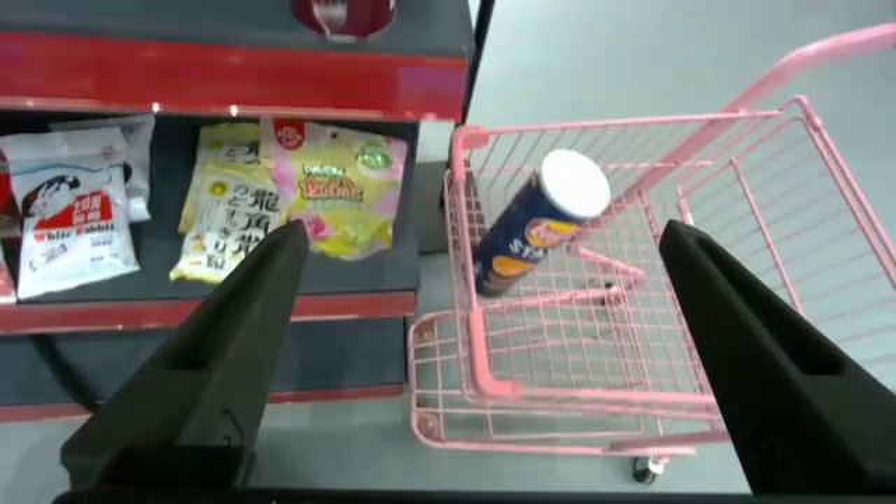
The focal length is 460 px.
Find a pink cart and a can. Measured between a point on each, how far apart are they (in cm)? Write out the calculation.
Pink cart: at (555, 368), depth: about 113.3 cm
Can: at (562, 198), depth: about 39.9 cm
Gap in the image plane: about 36.8 cm
Depth gap = 113.3 - 39.9 = 73.4 cm
Straight-line distance = sqrt(gap in the image plane^2 + depth gap^2) = sqrt(36.8^2 + 73.4^2) = 82.1 cm
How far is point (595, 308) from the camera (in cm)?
119.5
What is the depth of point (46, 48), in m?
0.255
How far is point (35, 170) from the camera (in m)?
0.606
